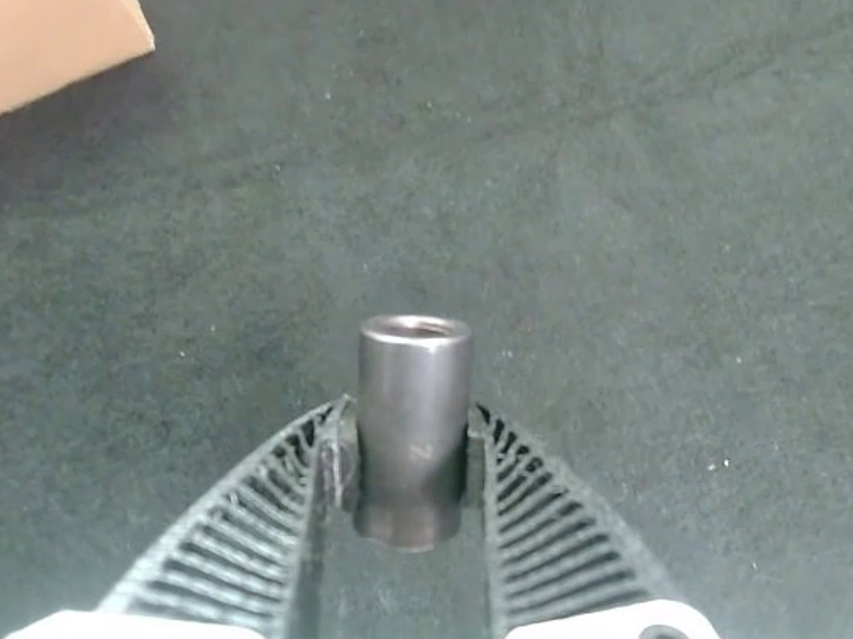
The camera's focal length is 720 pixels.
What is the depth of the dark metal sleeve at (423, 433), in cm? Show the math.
Actual size: about 1.8 cm
Edge pixels: (358, 430), (465, 435)
Apparent size = sqrt((465 - 358)^2 + (435 - 430)^2) = 107 px
Distance = focal length * actual size / apparent size = 720 * 1.8 / 107 = 12.1 cm
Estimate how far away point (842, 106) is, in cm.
21.5
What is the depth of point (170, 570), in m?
0.09
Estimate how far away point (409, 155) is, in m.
0.22
